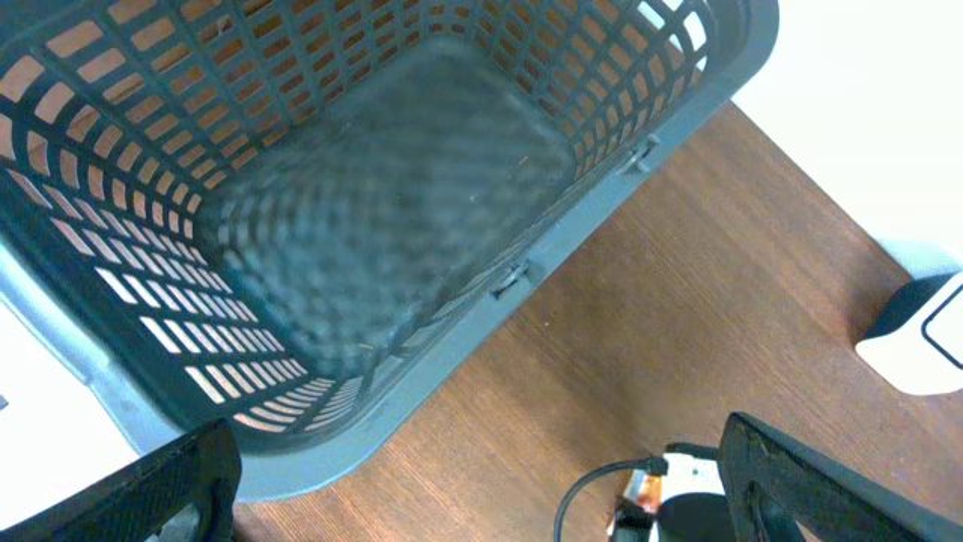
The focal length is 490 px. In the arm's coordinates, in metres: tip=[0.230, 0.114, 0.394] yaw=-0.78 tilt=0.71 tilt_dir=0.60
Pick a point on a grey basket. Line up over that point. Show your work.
Grey basket: pixel (376, 226)
Spot straight below the gripper: (415, 402)
Error right in the picture ~ -0.046 m
Error up in the picture ~ 0.173 m
Picture right, in the arm's axes = (cos(yaw), sin(yaw)) = (cos(-0.78), sin(-0.78)) = (0.711, -0.703)
Picture up, in the arm's axes = (-sin(yaw), cos(yaw)) = (0.703, 0.711)
Move = error right * picture right + error up * picture up = -0.046 * (0.711, -0.703) + 0.173 * (0.703, 0.711) = (0.089, 0.155) m
New position = tip + move = (0.230, 0.114) + (0.089, 0.155) = (0.319, 0.269) m
Length of the move = sqrt(0.089**2 + 0.155**2) = 0.179 m
Lined up before the move (within 0.02 m)? 0.179 >= 0.02, so no
